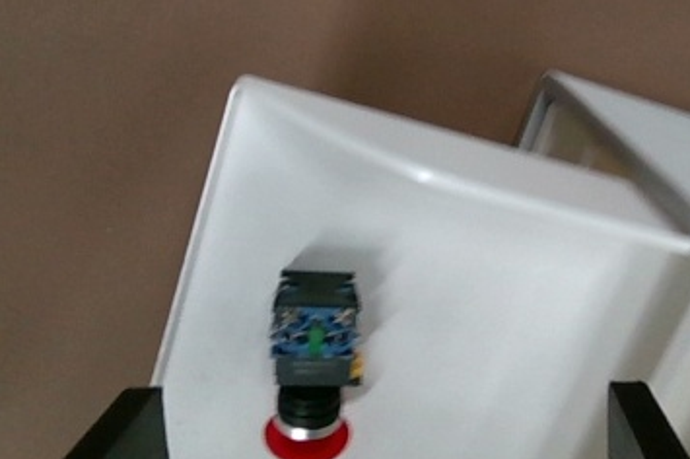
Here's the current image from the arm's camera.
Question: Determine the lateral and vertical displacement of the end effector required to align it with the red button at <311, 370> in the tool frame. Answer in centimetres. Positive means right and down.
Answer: (-4.2, +6.3)

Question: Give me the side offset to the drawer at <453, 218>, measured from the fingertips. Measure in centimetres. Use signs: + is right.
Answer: +1.9

